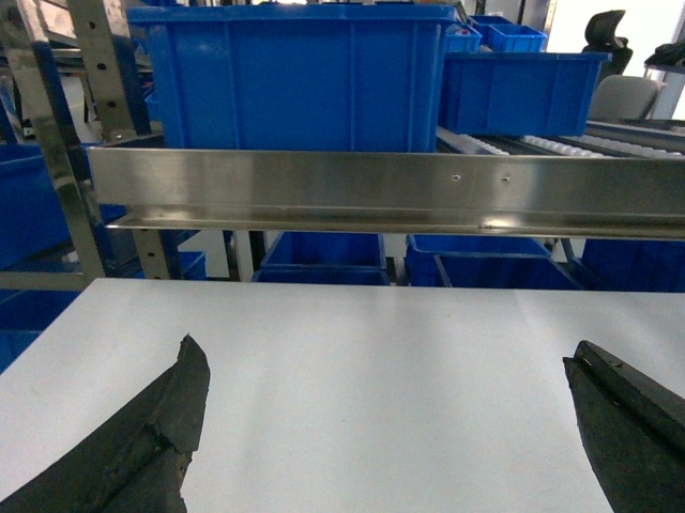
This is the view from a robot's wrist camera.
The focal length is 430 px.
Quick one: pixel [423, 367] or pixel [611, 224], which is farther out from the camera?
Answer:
pixel [611, 224]
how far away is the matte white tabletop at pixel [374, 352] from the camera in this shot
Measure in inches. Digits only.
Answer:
19.0
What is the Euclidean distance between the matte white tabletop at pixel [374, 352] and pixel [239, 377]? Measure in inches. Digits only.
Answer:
5.8
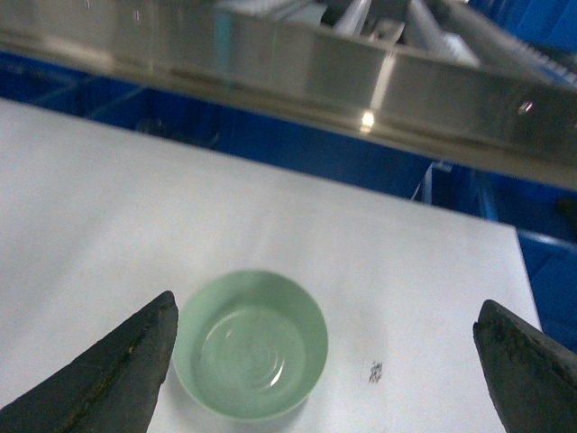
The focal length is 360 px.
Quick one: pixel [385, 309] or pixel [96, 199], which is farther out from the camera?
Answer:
pixel [96, 199]
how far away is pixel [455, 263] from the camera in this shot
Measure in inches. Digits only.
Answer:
16.4
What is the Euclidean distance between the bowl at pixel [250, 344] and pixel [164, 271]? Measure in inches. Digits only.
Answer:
4.5
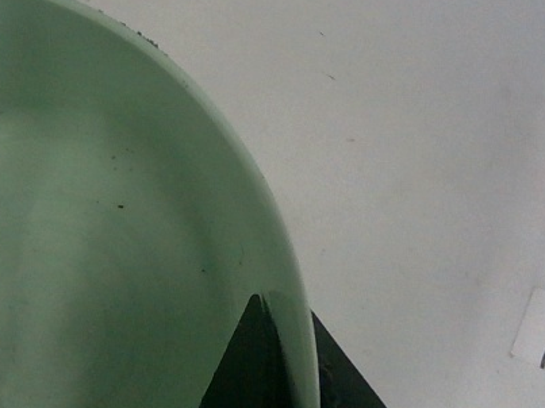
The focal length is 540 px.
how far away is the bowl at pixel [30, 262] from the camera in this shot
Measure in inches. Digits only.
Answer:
4.6
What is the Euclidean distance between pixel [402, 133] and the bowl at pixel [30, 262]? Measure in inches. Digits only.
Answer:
3.6
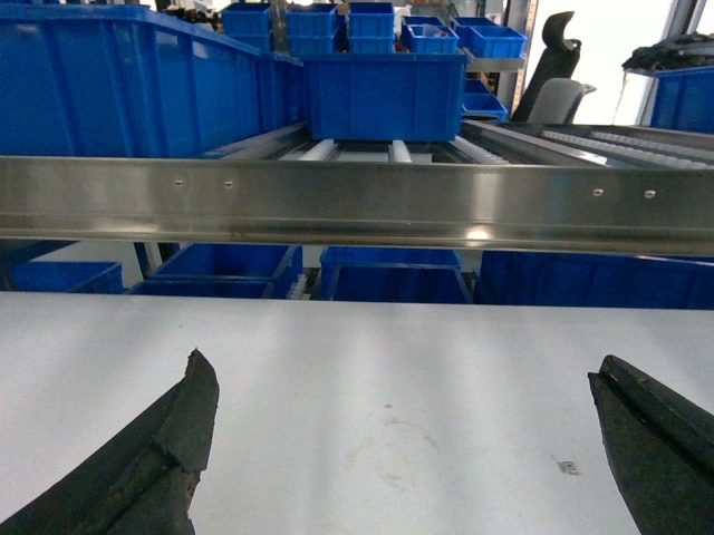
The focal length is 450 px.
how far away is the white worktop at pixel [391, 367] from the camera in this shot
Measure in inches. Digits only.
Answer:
18.8
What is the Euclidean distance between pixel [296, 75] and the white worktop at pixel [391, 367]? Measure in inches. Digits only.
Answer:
32.4
